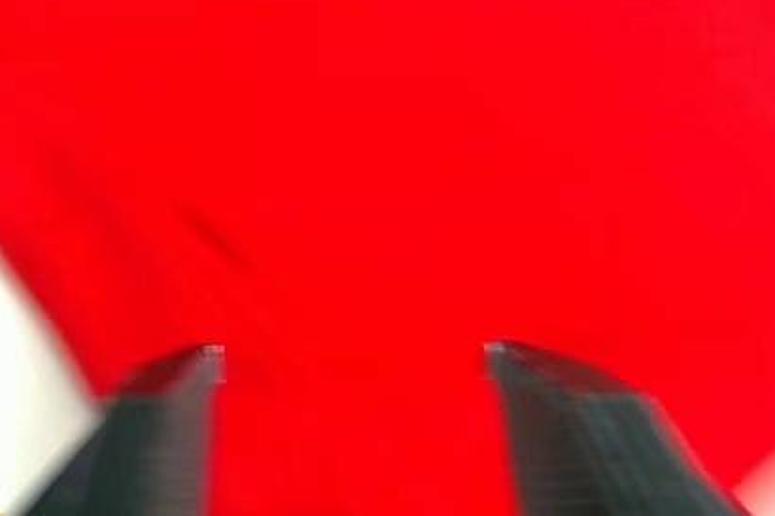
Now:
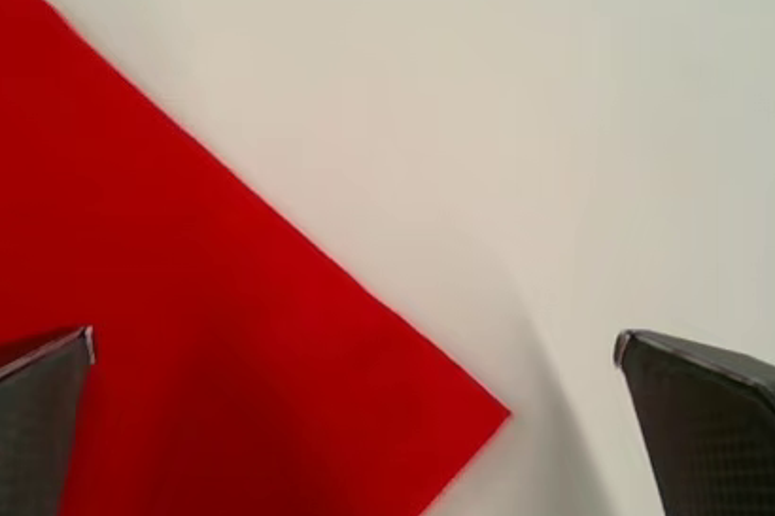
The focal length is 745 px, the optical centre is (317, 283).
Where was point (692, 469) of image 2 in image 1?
on the gripper
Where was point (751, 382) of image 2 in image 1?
on the gripper
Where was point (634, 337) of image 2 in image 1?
on the gripper
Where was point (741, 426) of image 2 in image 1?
on the gripper
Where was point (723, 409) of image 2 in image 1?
on the gripper
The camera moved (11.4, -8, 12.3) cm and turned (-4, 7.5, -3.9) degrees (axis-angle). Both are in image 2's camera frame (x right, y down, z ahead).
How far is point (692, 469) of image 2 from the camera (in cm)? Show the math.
Match in image 1: it moves with the camera, so can't triangulate
Depth by eye ≈ 8.1 cm
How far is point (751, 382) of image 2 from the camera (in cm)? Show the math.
Match in image 1: it moves with the camera, so can't triangulate
Depth by eye ≈ 7.1 cm
